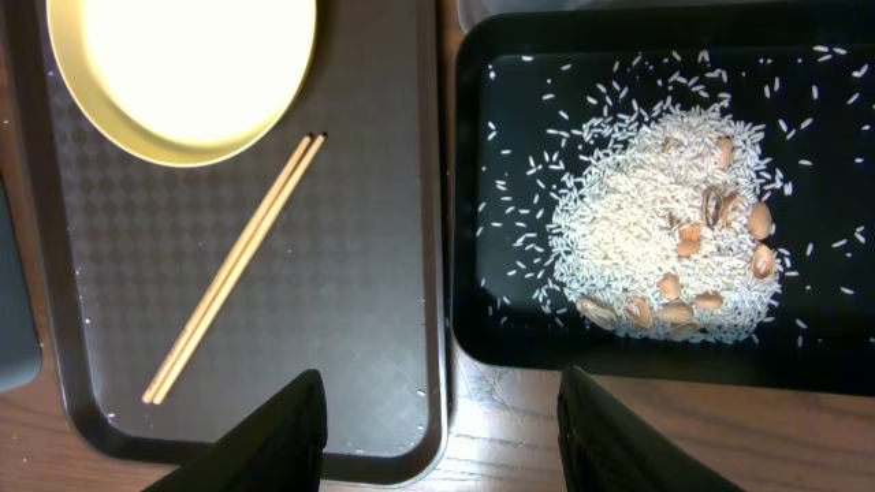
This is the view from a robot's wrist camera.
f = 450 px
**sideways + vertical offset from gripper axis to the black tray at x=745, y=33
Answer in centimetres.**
right 16.1 centimetres and up 7.6 centimetres

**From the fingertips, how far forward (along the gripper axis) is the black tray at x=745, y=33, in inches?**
7.2 inches

